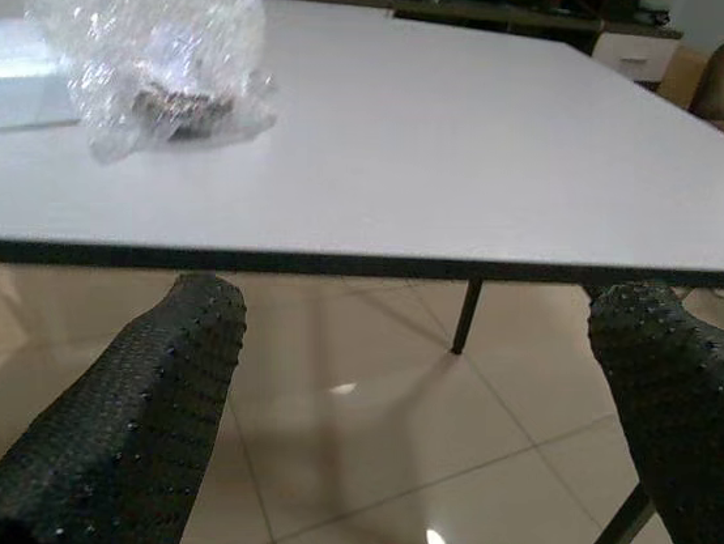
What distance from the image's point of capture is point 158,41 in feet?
1.25

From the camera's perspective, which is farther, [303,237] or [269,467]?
[269,467]

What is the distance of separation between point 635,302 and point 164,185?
28.2cm

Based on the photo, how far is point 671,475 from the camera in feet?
0.25

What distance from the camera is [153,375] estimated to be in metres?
0.07

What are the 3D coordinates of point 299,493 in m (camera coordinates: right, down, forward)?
(-0.104, 0.371, 0.905)

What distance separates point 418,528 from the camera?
886 mm

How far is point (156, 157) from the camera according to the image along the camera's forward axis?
337 mm

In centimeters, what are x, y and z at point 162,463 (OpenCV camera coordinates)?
(-2.5, 2.4, 6.8)

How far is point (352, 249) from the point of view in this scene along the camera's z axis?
290 mm

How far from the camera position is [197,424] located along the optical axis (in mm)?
80

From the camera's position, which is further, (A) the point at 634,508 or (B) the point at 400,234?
(A) the point at 634,508

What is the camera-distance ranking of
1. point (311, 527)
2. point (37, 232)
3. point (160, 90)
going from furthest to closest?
point (311, 527) > point (160, 90) > point (37, 232)

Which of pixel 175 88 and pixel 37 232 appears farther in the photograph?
pixel 175 88

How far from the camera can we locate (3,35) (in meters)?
0.38

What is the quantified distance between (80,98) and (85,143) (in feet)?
0.13

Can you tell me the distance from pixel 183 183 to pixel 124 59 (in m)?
0.12

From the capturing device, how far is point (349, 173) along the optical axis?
36.2 centimetres

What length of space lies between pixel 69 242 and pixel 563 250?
27.1 centimetres

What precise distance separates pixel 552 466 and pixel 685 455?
1050 mm

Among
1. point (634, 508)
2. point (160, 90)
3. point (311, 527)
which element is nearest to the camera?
point (160, 90)

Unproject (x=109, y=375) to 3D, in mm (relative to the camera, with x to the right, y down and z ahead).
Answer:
(-31, 13, 67)

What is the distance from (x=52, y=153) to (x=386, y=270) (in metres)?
0.21
